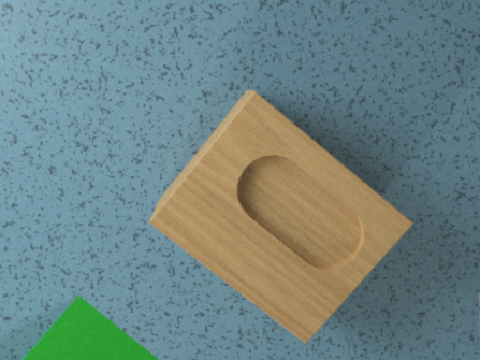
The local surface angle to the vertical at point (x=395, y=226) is 90 degrees.
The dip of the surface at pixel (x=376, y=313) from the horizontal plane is 0 degrees.
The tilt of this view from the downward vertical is 9 degrees.
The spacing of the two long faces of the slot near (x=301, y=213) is 3.3 centimetres.
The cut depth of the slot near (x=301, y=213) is 0.6 centimetres.
